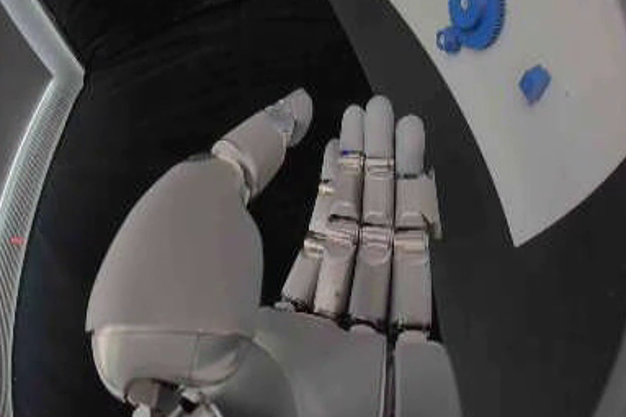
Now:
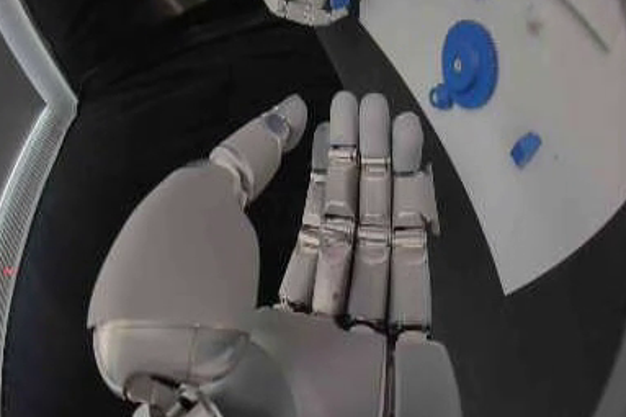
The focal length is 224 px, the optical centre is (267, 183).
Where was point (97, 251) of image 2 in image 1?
[105, 215]
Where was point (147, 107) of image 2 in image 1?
[155, 73]
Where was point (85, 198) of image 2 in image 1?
[94, 165]
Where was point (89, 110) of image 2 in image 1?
[96, 79]
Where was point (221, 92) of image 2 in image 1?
[229, 56]
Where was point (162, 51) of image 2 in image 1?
[169, 18]
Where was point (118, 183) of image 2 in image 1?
[126, 149]
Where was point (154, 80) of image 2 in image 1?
[161, 47]
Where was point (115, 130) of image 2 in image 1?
[123, 97]
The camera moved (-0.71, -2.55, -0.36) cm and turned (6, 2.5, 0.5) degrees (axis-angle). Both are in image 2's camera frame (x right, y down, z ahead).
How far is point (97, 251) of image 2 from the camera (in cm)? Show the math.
Same point in image 1: (105, 215)
Lens distortion: too large to triangulate
Depth by eye: about 69.5 cm
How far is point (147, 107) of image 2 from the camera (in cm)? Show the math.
Same point in image 1: (155, 73)
Lens distortion: too large to triangulate
Depth by eye: about 108.9 cm
